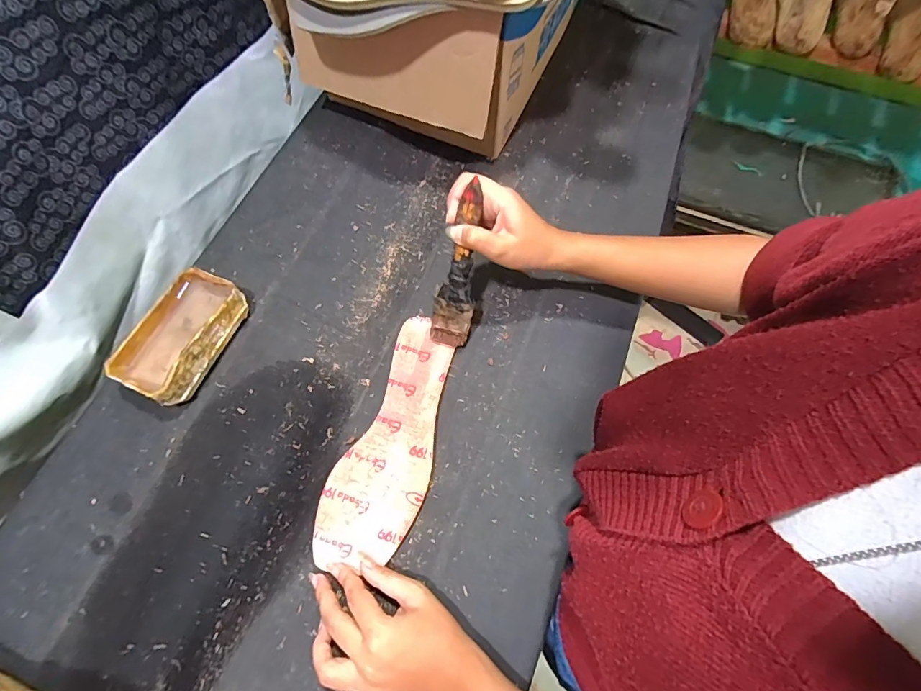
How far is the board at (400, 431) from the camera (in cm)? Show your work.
Edge pixels: (430, 319), (312, 560)
Actual size: about 24.8 cm
Size in the image = sqrt((430 - 312)^2 + (560 - 319)^2) = 268 px
Focal length: about 440 px
Distance from the camera = focal length * actual size / size in the image = 440 * 24.8 / 268 = 40.7 cm
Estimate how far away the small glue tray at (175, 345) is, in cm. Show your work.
Edge pixels: (221, 277), (140, 394)
Actual size: about 13.7 cm
Size in the image = sqrt((221 - 140)^2 + (394 - 277)^2) = 142 px
Distance from the camera = focal length * actual size / size in the image = 440 * 13.7 / 142 = 42.5 cm
